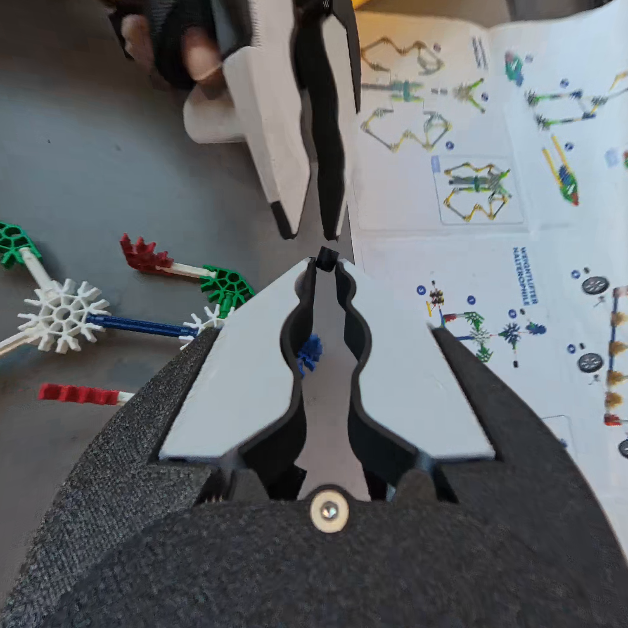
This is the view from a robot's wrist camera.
In camera coordinates, the grey table at [61, 117] has a depth of 20.4 centimetres.
Straight-line distance, the grey table at [61, 117] to the small black cap at [326, 259]: 19.3 centimetres.
How much farther the surface at [146, 304] is than the small black cap at [326, 259] from the camera: 4.7 centimetres.
The distance from the camera to the surface at [540, 105] comes out to 25.7 centimetres.
Along the camera's viewing axis, the surface at [171, 9] is 12.1 centimetres out.
The surface at [52, 475] has a depth from the camera of 17.6 centimetres.
